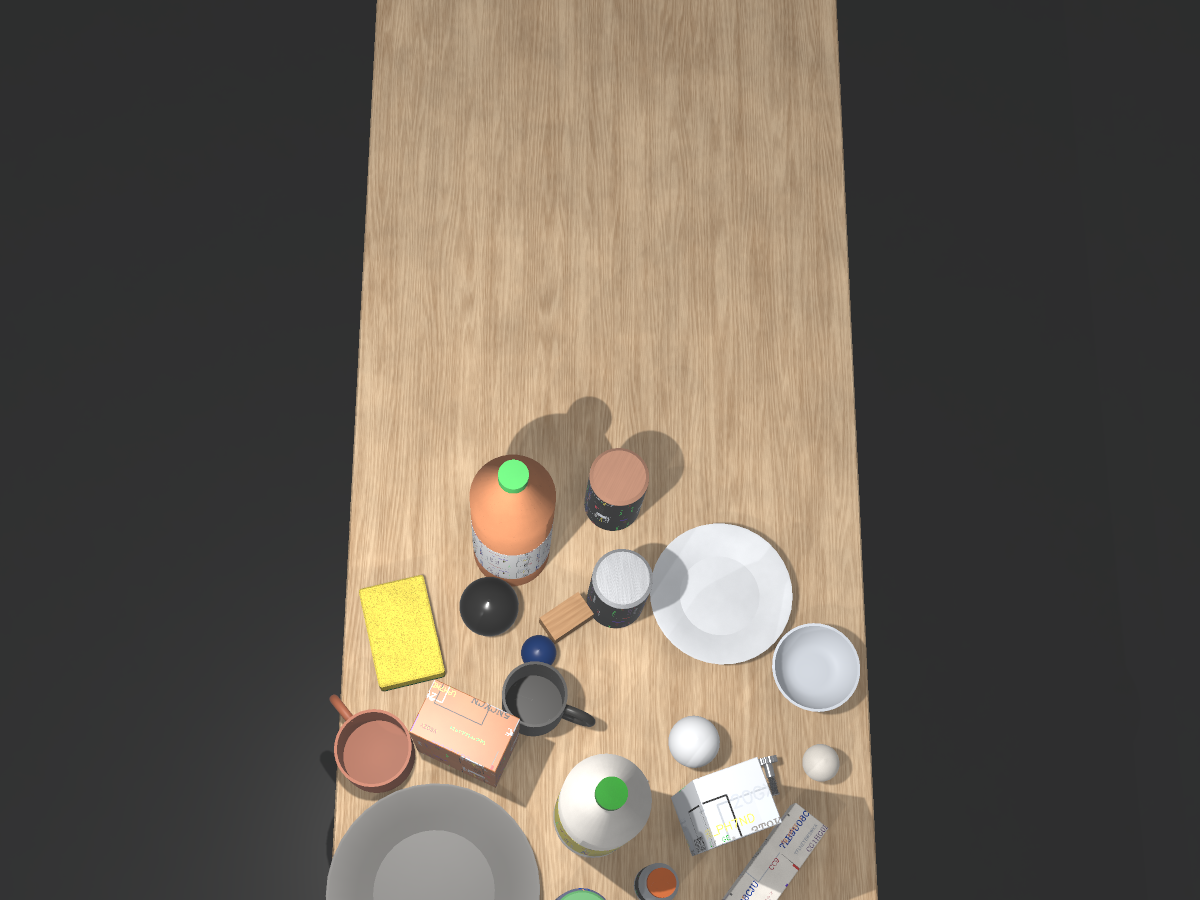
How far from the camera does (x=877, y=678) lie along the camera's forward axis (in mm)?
2715

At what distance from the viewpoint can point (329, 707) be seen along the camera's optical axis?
264.5cm

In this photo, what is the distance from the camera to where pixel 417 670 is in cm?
173.6

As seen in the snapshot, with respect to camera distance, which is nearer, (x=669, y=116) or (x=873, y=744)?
(x=669, y=116)

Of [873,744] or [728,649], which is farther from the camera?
[873,744]

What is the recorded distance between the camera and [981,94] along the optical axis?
10.054 feet

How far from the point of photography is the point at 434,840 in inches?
67.48

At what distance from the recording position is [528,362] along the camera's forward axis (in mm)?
1887

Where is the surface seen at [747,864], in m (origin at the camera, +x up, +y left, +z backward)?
(-0.455, -0.162, -1.728)

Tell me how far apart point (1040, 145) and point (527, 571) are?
174.9 cm

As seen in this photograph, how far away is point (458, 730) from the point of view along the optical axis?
1.58 meters

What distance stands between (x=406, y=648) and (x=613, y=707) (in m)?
0.24

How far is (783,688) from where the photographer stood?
5.805 feet

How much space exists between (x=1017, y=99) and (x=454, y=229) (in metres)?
1.56

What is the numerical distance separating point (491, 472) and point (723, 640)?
1.277ft

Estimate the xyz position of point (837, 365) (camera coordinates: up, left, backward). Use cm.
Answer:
(10.3, -28.8, -190.9)

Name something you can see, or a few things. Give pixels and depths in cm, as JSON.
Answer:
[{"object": "can", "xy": [619, 588], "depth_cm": 168.8}, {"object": "mug", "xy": [540, 699], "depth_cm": 176.6}]

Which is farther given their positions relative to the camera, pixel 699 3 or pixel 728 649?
pixel 699 3
